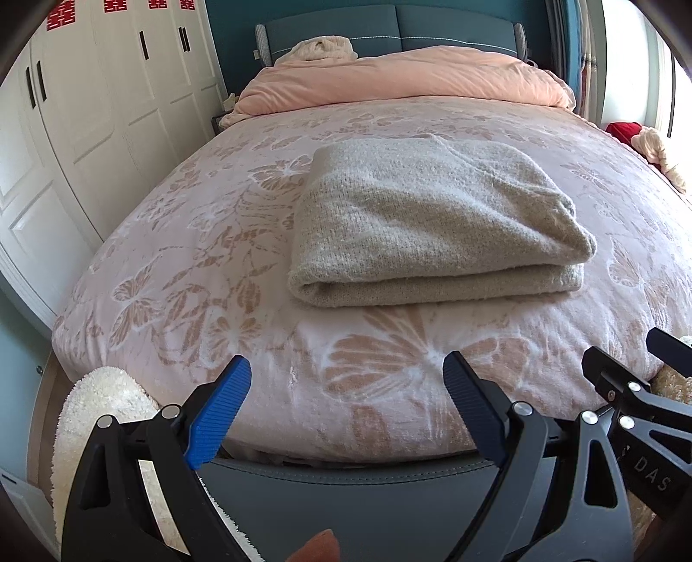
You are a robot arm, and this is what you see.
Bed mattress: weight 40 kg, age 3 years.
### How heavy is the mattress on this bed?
40 kg

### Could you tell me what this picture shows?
A two-fingered gripper reaches over a bed in a bedroom, with a folded knitted item lying on the cover and white wardrobes along the left wall.

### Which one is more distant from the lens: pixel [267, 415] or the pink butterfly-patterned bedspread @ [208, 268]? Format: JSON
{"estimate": "pink butterfly-patterned bedspread @ [208, 268]"}

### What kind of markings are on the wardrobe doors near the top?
They have red decorations shaped like Chinese characters.

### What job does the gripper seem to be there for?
It seems to be folding, or handling, a piece of soft clothing or fabric on a bed.

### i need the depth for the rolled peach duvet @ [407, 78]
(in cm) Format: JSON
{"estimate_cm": 78.8}

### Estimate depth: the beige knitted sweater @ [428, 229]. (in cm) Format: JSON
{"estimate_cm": 18.0}

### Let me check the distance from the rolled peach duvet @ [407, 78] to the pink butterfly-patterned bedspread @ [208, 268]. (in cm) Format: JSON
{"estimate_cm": 101.0}

